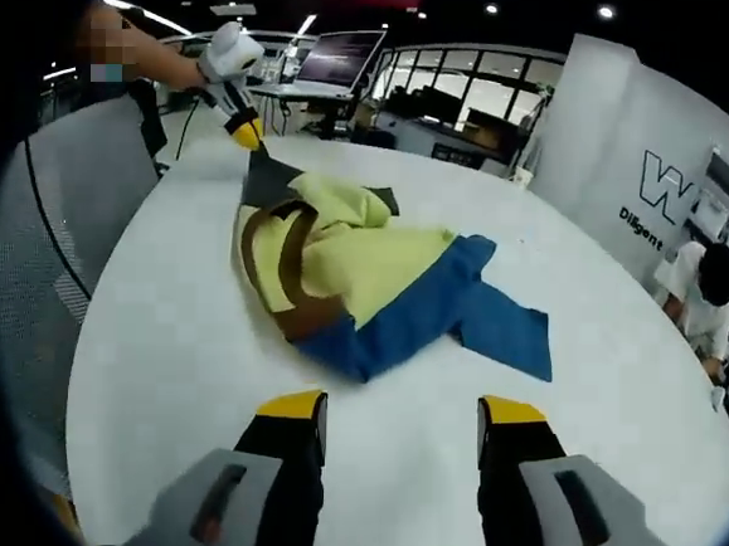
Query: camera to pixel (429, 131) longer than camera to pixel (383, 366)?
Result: Yes.
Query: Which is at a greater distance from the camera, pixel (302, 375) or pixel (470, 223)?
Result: Pixel (470, 223).
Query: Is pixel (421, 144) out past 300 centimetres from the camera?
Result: No.
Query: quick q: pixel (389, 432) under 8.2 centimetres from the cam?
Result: No.
